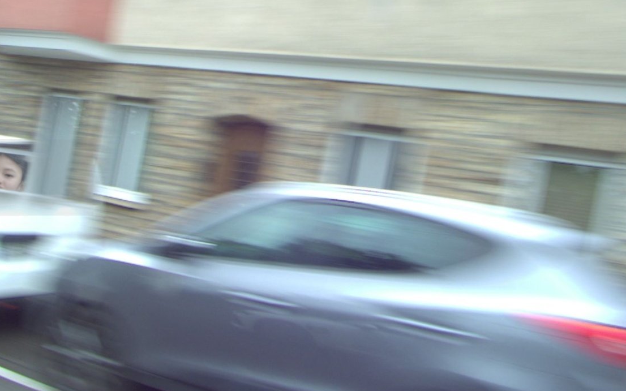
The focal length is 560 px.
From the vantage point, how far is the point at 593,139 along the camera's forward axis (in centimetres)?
582

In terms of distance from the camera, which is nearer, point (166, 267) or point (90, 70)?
point (166, 267)

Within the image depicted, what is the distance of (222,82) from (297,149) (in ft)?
5.00

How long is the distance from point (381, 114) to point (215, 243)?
3.68 metres

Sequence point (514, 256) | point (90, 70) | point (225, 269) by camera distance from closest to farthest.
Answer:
point (514, 256) < point (225, 269) < point (90, 70)

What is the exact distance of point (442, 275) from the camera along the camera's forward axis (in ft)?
9.33

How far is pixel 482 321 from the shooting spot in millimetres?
2687

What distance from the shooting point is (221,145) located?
808 centimetres

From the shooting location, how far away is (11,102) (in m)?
9.58

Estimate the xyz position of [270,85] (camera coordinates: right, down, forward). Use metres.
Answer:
(-0.57, -1.40, 7.50)

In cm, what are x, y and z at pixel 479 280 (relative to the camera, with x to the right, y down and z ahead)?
(82, 41, 279)

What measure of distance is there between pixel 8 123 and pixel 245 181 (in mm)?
4769

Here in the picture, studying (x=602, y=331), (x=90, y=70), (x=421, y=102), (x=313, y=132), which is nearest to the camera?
(x=602, y=331)

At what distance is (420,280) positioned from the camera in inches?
114

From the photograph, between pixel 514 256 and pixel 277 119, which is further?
pixel 277 119

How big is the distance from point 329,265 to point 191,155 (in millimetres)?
5110

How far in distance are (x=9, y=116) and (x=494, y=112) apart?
7.97 meters

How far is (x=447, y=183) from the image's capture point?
6409mm

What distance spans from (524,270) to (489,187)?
3.57 m

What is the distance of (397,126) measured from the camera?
22.0ft

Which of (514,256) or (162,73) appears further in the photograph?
(162,73)

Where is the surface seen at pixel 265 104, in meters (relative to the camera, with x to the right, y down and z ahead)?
(-0.64, -1.15, 7.45)

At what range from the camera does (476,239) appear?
297cm
